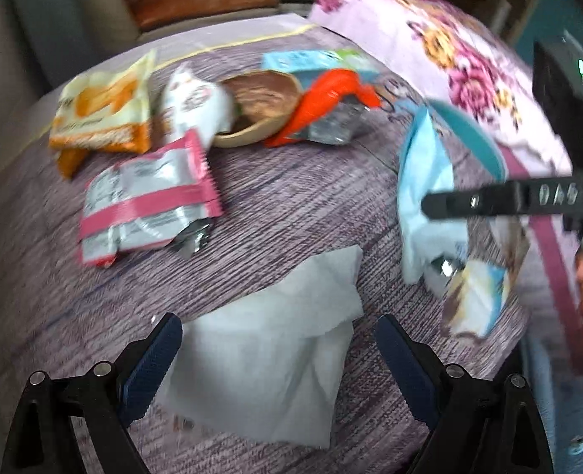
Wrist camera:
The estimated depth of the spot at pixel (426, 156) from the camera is 15.2 cm.
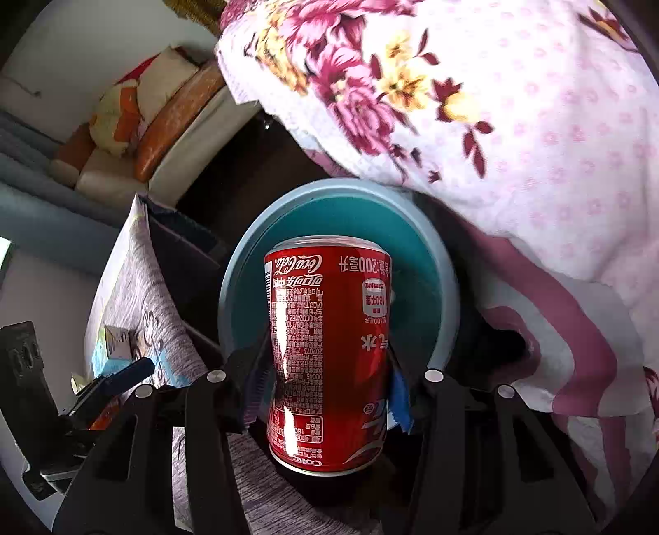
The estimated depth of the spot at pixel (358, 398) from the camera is 8.1 cm.
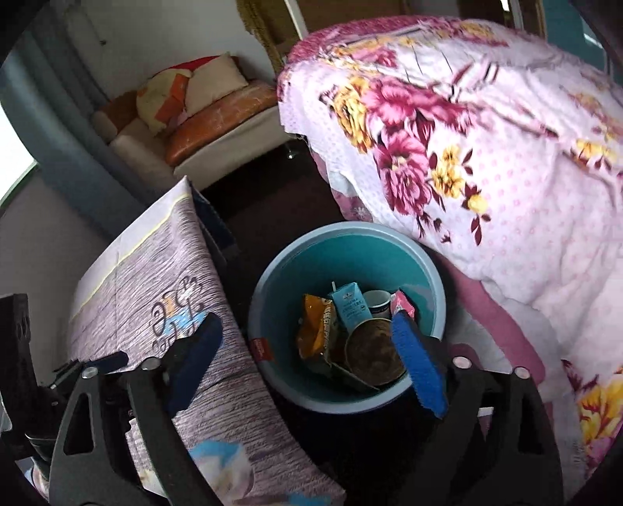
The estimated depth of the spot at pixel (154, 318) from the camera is 27.6 cm.
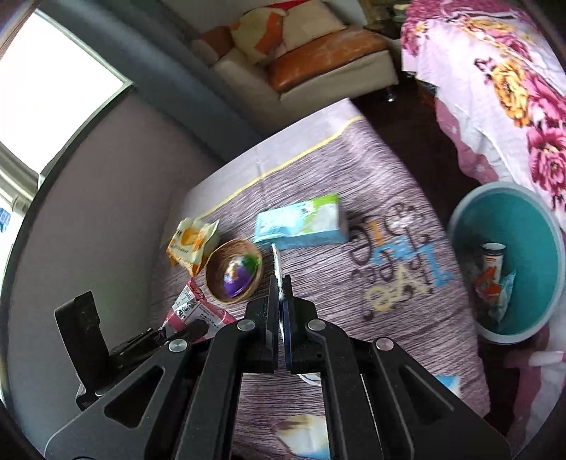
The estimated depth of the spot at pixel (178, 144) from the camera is 80.2 cm.
